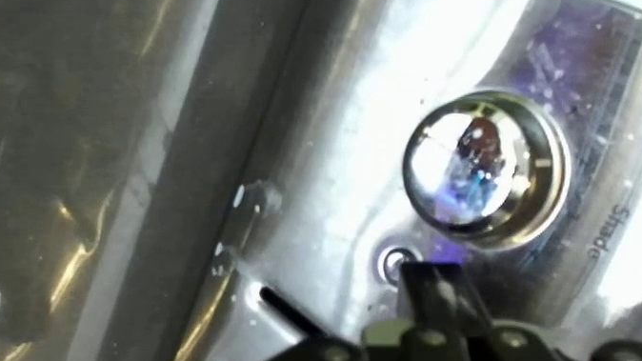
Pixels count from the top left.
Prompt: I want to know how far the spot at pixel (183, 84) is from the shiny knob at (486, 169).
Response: Approximately 11.1 centimeters

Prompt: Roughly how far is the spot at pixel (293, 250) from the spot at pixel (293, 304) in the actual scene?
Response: Approximately 1.7 centimeters

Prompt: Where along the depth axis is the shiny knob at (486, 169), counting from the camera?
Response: Approximately 16.8 centimeters

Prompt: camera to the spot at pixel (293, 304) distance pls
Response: Approximately 21.6 centimeters

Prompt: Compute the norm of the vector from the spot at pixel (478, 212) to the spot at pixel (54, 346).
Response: Approximately 16.4 centimeters

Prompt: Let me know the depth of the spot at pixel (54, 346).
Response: Approximately 24.8 centimeters

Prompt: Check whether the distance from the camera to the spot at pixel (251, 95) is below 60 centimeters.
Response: Yep

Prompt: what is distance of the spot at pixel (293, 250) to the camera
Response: Approximately 21.7 centimeters

